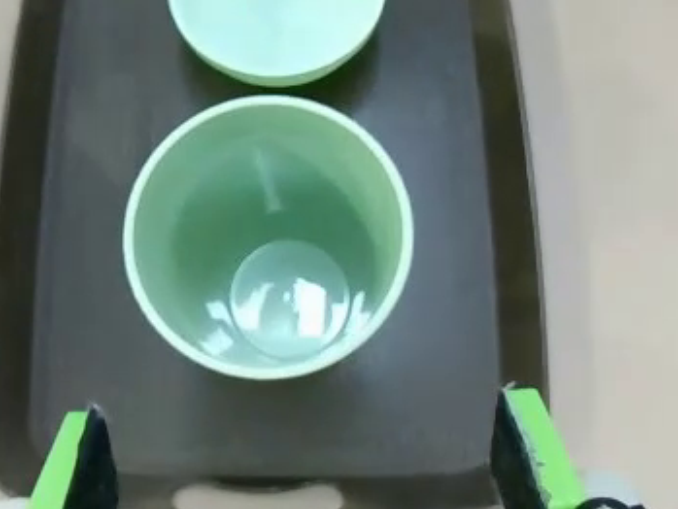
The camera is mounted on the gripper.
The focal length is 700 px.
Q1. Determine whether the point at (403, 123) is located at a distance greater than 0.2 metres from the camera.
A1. Yep.

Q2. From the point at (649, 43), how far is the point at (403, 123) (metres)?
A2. 0.174 metres.

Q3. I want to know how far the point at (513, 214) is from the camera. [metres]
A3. 0.362 metres.

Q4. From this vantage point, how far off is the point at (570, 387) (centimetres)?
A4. 36.4 centimetres.

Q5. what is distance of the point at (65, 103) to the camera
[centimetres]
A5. 38.4 centimetres.

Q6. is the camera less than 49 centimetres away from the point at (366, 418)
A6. Yep.

